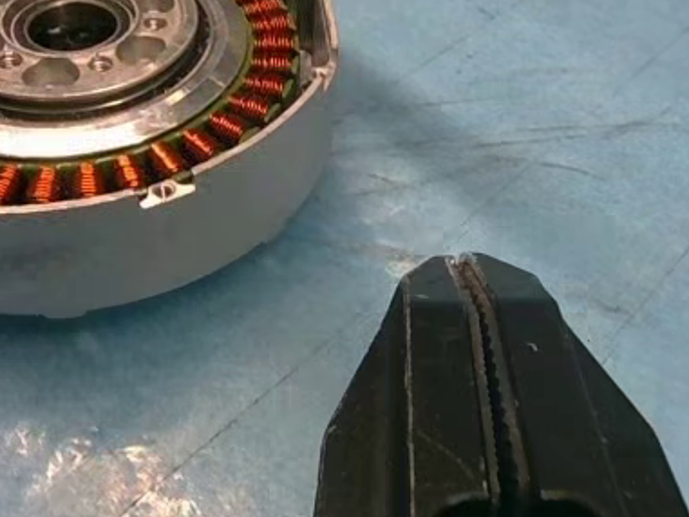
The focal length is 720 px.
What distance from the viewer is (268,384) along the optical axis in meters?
0.119

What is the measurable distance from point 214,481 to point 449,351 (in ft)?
0.173

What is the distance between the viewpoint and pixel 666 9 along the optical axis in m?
0.187

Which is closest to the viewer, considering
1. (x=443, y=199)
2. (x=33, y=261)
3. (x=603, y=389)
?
(x=603, y=389)

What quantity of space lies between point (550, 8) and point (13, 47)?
0.133m

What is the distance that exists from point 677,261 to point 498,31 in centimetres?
7.6

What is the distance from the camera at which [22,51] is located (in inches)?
4.63

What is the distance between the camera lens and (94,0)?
13.0cm

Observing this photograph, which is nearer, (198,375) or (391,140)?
(198,375)

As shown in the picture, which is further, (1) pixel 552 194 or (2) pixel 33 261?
(1) pixel 552 194

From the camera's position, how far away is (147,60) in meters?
0.125

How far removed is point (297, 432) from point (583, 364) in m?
0.055

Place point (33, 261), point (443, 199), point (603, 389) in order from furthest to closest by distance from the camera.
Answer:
1. point (443, 199)
2. point (33, 261)
3. point (603, 389)

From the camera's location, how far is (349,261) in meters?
0.134

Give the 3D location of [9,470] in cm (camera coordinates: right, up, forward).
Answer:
(-4.9, -3.1, 11.0)

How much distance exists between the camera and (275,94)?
122mm

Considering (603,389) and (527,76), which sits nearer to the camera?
(603,389)

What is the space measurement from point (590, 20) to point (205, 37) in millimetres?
108

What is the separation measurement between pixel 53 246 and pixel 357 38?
0.327ft

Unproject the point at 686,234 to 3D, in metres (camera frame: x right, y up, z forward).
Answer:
(0.069, 0.005, 0.140)

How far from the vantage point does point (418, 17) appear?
0.588ft

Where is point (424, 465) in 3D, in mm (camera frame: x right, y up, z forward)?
(7, -18, 62)

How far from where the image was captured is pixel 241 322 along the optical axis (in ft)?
0.411
